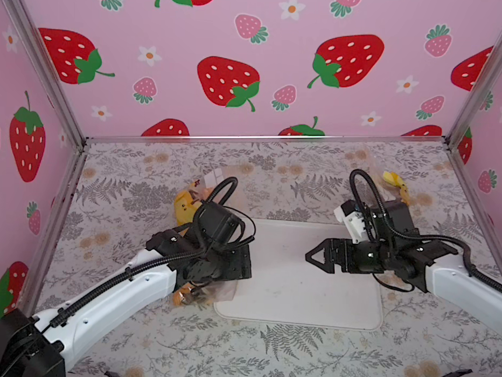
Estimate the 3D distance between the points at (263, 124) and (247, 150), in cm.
10.2
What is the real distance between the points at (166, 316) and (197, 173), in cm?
42.3
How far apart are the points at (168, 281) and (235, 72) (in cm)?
70.4
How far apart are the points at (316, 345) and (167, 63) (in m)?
0.798
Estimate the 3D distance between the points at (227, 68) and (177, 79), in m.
0.147
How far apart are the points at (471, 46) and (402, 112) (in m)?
0.250
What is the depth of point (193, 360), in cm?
83.4
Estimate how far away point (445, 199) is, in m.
1.098
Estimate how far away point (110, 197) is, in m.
1.102
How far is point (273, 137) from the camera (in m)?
1.272
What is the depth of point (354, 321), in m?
0.883
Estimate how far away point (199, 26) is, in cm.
97.8
